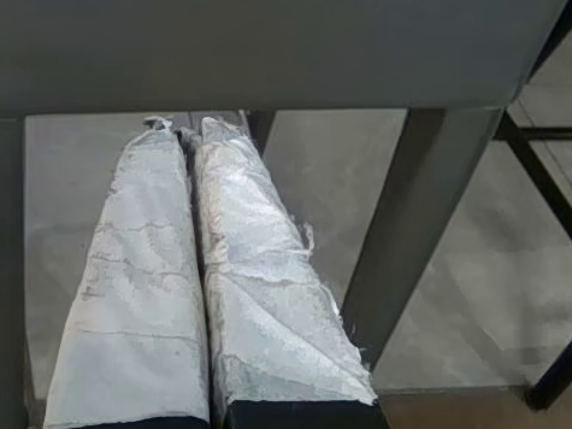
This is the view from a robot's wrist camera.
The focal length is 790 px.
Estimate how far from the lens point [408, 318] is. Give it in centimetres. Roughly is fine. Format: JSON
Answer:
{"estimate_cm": 109}
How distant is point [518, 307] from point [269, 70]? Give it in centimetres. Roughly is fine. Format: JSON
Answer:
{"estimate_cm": 76}
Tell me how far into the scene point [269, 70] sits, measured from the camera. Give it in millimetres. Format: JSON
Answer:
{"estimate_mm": 480}
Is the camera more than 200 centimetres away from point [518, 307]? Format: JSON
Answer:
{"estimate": false}
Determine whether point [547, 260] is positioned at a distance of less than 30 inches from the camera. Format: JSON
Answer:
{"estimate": false}
